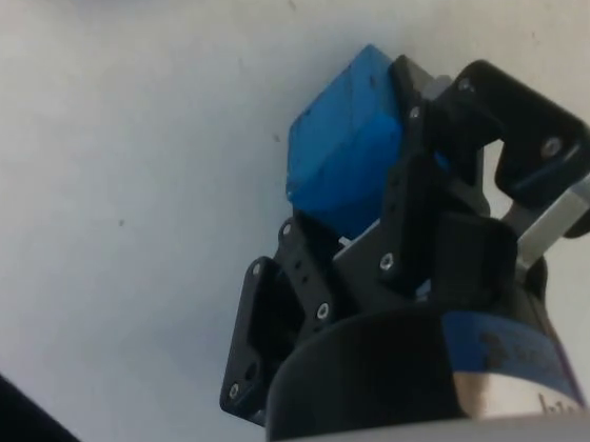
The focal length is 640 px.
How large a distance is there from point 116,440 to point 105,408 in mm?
48

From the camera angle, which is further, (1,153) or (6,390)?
(6,390)

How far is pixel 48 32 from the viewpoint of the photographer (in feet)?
0.955

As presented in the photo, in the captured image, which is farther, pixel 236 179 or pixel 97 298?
pixel 97 298

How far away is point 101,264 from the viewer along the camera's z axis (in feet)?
1.297

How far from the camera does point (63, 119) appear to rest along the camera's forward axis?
1.061 feet

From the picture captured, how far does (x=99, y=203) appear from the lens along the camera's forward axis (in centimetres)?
36.1

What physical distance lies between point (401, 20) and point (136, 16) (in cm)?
11.6

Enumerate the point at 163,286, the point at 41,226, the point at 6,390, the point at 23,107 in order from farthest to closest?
the point at 6,390
the point at 163,286
the point at 41,226
the point at 23,107

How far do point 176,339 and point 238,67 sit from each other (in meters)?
0.218

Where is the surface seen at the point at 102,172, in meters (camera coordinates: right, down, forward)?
(-0.104, -0.026, 0.345)

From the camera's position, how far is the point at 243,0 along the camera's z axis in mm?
274

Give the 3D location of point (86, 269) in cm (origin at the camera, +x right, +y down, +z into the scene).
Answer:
(-13.0, 3.1, 39.9)

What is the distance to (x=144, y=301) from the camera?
16.40 inches

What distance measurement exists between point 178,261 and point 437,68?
19.2cm

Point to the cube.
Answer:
(342, 151)

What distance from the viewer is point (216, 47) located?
290 millimetres

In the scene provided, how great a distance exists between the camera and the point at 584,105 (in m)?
0.297
